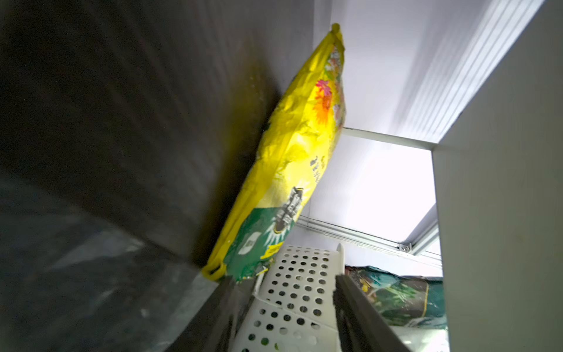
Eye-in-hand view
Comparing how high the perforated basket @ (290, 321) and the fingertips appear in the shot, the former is lower.
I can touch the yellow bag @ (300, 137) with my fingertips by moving 8 millimeters to the right, 59 millimeters up and 34 millimeters forward.
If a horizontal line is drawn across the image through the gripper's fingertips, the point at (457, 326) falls below it.
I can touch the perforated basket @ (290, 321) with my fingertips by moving 6 millimeters to the right, 92 millimeters down and 34 millimeters forward.
